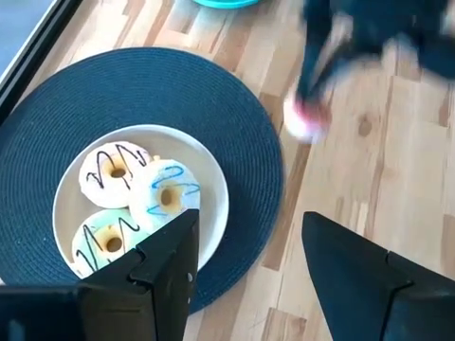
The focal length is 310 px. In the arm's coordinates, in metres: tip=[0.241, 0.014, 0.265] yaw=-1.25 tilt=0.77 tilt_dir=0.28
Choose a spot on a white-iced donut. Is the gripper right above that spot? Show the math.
White-iced donut: pixel (165, 186)
Where the gripper would land: (232, 285)
Offset right in the image ≈ -0.075 m
Offset up in the image ≈ 0.100 m
Image right, in the arm's axes = (cos(yaw), sin(yaw)) = (cos(-1.25), sin(-1.25)) = (0.315, -0.949)
Image up, in the arm's axes = (-sin(yaw), cos(yaw)) = (0.949, 0.315)
Move = offset right × image right + offset up × image up = -0.075 × (0.315, -0.949) + 0.100 × (0.949, 0.315) = (0.071, 0.103) m
Target = tip + move = (0.241, 0.014) + (0.071, 0.103) = (0.312, 0.117) m
Distance to move = √(0.071² + 0.103²) = 0.125 m
Lined up (within 0.02 m)? 0.125 ≥ 0.02, so no
